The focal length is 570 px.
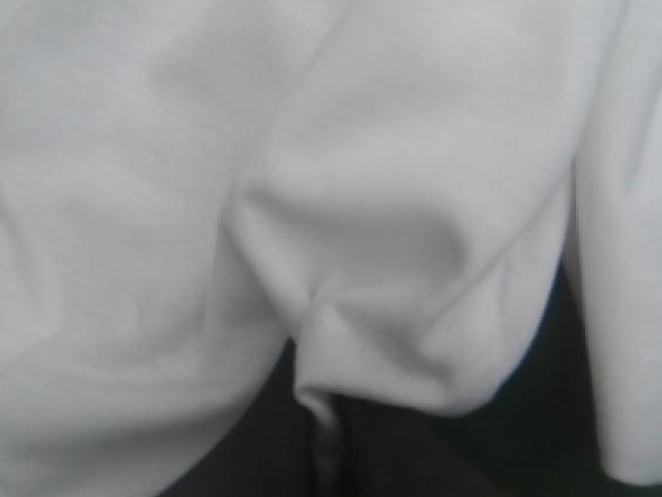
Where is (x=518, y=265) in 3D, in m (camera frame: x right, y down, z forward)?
(0.036, 0.003, 0.111)

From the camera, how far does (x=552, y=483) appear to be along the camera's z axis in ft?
0.384

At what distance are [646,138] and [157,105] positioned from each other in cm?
10.4

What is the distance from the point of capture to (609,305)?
109 mm

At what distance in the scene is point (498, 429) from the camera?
119mm

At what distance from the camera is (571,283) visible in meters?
0.115

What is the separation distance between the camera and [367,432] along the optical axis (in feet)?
0.273

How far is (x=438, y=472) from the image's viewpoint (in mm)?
73

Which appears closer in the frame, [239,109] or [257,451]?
[257,451]

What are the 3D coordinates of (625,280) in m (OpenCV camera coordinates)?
(0.054, 0.006, 0.108)

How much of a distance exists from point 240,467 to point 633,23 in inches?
4.09

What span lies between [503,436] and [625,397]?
0.079ft

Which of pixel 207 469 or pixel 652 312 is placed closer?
pixel 207 469

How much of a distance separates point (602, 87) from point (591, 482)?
0.076 metres

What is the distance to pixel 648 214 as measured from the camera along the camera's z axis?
0.355 ft

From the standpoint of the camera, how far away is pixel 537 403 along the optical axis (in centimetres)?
11.7

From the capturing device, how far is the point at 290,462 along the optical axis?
0.075 m

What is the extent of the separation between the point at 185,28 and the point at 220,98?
0.018 meters

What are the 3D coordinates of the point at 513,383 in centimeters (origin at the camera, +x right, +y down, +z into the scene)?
(3.7, 2.7, 11.8)

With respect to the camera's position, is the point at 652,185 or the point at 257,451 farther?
the point at 652,185
